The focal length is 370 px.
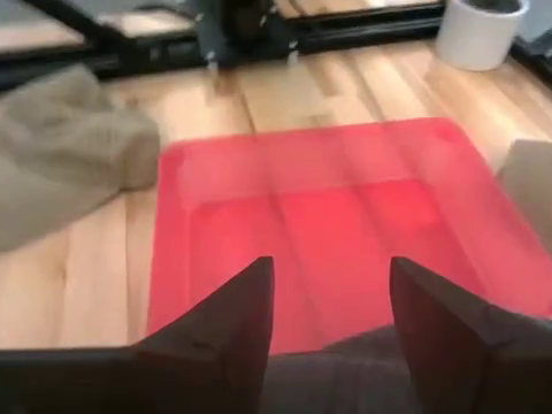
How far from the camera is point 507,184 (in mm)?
331

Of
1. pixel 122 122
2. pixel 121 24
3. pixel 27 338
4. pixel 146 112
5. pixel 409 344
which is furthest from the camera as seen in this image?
pixel 121 24

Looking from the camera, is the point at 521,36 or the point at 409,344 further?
the point at 521,36

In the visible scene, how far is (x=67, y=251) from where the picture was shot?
0.325 meters

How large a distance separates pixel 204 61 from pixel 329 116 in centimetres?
18.6

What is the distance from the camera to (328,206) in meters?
0.345

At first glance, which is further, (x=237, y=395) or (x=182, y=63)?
(x=182, y=63)

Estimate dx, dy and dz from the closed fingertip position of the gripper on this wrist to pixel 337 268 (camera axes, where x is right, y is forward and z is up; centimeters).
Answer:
(3.3, 19.7, -3.2)

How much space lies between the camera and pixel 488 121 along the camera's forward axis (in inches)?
16.57

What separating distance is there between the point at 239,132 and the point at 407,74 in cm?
24.3

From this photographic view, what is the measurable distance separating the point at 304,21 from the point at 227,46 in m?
0.130

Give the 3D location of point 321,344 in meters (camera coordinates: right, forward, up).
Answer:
(0.033, 0.267, -0.100)

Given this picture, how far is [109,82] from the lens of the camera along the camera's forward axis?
48.1 centimetres

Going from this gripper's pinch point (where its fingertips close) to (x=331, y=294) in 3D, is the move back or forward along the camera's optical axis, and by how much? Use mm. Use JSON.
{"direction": "forward", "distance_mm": 182}

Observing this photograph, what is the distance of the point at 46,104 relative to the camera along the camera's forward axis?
1.226ft

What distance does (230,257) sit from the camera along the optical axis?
0.315 meters

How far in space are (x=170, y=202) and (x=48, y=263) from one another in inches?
4.78

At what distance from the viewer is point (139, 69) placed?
48.2 cm

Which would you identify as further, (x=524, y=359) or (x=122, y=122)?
(x=122, y=122)

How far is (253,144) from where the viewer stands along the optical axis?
1.064ft

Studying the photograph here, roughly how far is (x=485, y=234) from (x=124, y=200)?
0.325m

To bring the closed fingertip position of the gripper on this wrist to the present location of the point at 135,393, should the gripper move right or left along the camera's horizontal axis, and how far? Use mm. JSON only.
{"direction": "left", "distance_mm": 31}

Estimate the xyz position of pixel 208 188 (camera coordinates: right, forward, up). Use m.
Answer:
(-0.060, 0.343, 0.017)

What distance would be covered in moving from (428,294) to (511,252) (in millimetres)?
249

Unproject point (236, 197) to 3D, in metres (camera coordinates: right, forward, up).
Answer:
(-0.036, 0.354, 0.009)

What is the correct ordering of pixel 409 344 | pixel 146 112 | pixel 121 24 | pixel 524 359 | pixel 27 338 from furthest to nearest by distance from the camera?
pixel 121 24, pixel 146 112, pixel 27 338, pixel 409 344, pixel 524 359

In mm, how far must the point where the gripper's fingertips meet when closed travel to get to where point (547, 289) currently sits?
206
